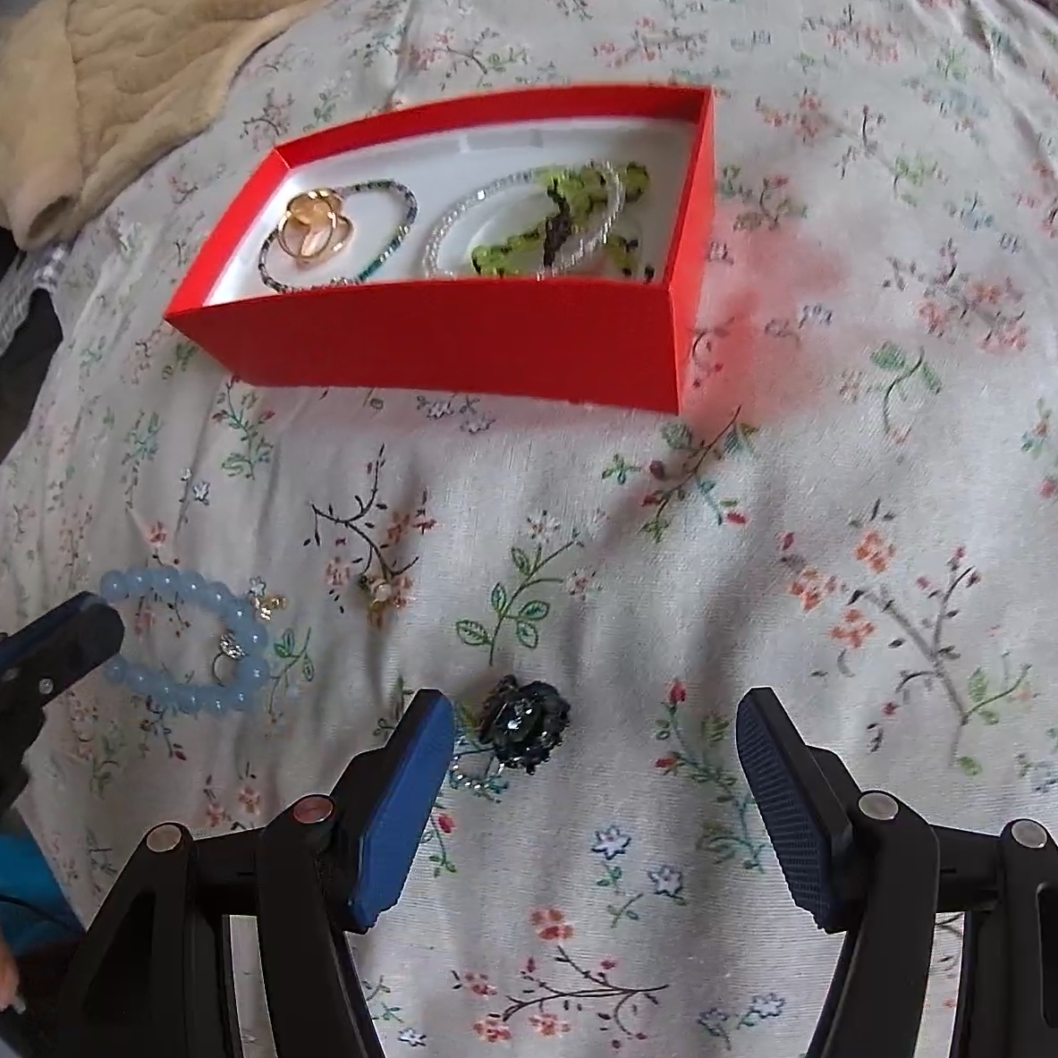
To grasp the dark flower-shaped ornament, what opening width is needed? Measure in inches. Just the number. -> 0.9
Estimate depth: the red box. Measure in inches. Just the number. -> 5.6
